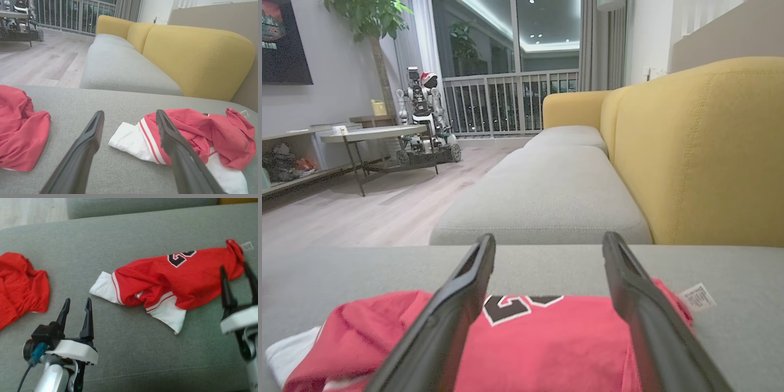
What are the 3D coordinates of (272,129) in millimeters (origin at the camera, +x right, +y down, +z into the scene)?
(-2077, -550, 2351)

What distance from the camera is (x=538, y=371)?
18.8cm

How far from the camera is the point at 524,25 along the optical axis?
3764 millimetres

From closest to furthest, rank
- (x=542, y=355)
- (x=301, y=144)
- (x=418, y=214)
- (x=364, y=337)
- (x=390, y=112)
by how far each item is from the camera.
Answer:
(x=542, y=355), (x=364, y=337), (x=418, y=214), (x=301, y=144), (x=390, y=112)

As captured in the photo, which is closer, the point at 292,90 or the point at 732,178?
the point at 732,178

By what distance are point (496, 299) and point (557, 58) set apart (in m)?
4.044

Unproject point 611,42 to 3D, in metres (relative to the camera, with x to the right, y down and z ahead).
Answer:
(1.095, -1.881, 3.348)

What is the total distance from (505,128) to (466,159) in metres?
1.121

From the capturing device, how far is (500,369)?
19.3cm

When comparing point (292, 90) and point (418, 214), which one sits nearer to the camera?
point (418, 214)

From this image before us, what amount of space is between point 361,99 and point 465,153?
50.87 inches

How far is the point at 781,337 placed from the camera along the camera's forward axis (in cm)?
23.3

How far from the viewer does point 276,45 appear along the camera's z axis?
7.604 ft

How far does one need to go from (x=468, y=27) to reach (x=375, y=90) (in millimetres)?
1555

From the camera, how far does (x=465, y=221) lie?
0.685m

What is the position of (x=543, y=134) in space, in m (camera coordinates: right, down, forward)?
(0.178, -0.507, 2.280)

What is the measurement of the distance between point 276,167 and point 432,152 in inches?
50.31

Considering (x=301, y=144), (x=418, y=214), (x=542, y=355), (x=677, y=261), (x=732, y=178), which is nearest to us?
(x=542, y=355)

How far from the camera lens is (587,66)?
349.3 cm

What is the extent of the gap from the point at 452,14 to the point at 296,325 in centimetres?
456.5

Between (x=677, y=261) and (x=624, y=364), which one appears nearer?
(x=624, y=364)

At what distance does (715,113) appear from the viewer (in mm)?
475

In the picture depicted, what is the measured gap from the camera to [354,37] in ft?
10.409
